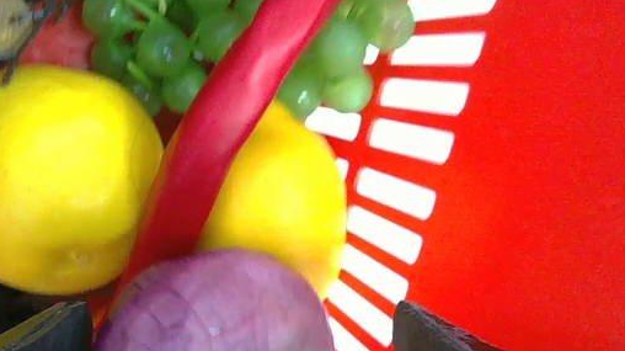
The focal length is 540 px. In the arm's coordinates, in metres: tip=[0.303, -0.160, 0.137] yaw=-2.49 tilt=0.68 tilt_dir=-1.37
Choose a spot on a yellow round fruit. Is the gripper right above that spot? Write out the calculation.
Yellow round fruit: pixel (48, 139)
Spot straight below the gripper: (240, 314)
Gap right in the image ≈ -0.047 m
Gap up in the image ≈ 0.046 m
Image right, in the arm's axes = (cos(yaw), sin(yaw)) = (cos(-2.49), sin(-2.49)) = (-0.795, -0.606)
Image up, in the arm's axes = (-sin(yaw), cos(yaw)) = (0.606, -0.795)
Move = gap right × image right + gap up × image up = -0.047 × (-0.795, -0.606) + 0.046 × (0.606, -0.795) = (0.065, -0.008) m
Goal = tip + move = (0.303, -0.160) + (0.065, -0.008) = (0.368, -0.168) m
Length of the move = √(0.065² + (-0.008)²) = 0.065 m
Lined up (within 0.02 m)? 0.065 ≥ 0.02, so no
